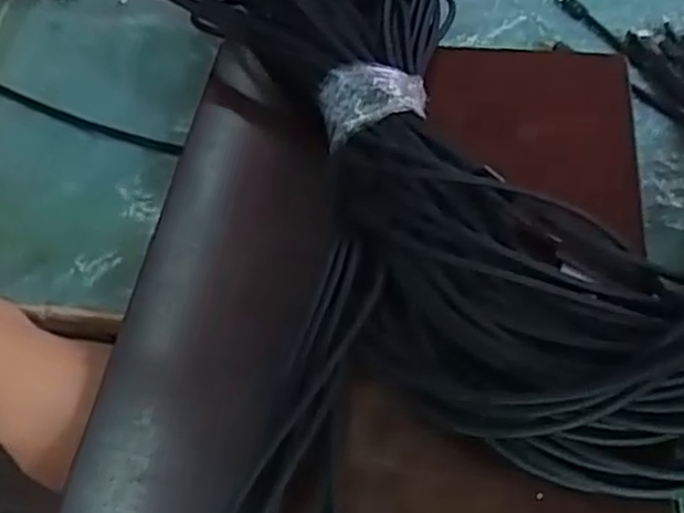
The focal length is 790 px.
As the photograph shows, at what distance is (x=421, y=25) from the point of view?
453 millimetres

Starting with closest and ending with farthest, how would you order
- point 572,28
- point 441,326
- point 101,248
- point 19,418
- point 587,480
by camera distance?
point 587,480 < point 441,326 < point 19,418 < point 101,248 < point 572,28

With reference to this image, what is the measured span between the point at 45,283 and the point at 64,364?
0.07 meters

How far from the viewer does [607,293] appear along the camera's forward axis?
315 millimetres

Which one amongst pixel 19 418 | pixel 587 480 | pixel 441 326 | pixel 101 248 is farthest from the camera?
pixel 101 248

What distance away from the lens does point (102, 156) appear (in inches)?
18.04

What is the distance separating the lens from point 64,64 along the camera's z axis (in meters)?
0.51

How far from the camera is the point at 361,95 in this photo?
1.242 feet

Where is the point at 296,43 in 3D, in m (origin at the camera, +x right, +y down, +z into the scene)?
(-0.022, -0.105, 0.396)

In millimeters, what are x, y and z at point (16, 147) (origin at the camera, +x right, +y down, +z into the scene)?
(-181, -61, 468)

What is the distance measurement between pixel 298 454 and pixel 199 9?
25.6 centimetres

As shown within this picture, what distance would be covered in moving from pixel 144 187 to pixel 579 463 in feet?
0.90

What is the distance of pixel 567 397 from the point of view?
0.909 ft

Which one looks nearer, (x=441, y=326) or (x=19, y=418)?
(x=441, y=326)

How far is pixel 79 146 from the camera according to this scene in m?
0.47

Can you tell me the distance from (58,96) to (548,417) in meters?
0.35

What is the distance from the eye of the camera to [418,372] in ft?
1.01

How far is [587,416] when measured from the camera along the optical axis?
10.93 inches

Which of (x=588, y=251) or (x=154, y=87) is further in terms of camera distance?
(x=154, y=87)

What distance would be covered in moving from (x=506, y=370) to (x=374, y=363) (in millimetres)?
52

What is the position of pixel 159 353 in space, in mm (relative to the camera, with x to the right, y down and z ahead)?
(-85, 46, 388)

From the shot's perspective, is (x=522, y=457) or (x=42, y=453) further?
(x=42, y=453)

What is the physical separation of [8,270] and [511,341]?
0.853 ft
